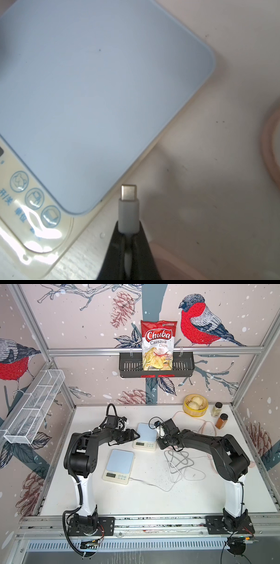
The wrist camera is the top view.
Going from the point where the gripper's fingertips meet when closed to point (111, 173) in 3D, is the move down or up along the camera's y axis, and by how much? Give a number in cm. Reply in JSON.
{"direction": "up", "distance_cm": 3.2}

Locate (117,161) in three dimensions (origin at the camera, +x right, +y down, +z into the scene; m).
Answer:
(-0.014, 0.011, 0.090)

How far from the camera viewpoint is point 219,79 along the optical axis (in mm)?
133

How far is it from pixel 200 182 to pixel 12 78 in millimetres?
146

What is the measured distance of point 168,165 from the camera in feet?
0.398

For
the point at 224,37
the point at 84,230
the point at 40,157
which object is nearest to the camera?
the point at 40,157

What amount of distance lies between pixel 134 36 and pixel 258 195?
13.7cm

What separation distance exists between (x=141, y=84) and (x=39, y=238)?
11.4 cm

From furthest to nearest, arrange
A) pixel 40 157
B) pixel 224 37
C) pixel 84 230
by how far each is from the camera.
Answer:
pixel 224 37 > pixel 84 230 > pixel 40 157

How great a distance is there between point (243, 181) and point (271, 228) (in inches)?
1.36

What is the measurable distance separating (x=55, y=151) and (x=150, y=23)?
98mm

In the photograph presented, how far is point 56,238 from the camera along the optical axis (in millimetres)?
98

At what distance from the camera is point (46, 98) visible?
9.4 cm

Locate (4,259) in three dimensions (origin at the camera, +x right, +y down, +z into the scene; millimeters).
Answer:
(-97, 79, 105)

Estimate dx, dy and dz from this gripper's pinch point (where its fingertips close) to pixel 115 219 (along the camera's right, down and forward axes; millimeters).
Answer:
(-10, 4, 18)

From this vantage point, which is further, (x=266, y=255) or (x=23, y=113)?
(x=266, y=255)

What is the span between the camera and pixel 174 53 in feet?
0.335

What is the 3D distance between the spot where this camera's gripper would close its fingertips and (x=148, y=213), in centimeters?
2.4

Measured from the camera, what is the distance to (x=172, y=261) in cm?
11.2

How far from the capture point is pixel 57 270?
0.349 ft

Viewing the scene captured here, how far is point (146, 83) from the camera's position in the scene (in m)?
0.098

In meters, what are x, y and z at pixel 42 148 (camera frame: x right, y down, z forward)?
(-0.059, 0.005, 0.089)

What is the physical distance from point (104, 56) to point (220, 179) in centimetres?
11.6

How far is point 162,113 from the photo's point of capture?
95 millimetres

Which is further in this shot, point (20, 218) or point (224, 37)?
point (224, 37)

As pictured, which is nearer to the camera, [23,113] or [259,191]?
[23,113]

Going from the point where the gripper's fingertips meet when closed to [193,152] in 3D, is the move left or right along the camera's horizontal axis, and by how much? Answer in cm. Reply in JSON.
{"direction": "right", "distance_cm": 4.8}
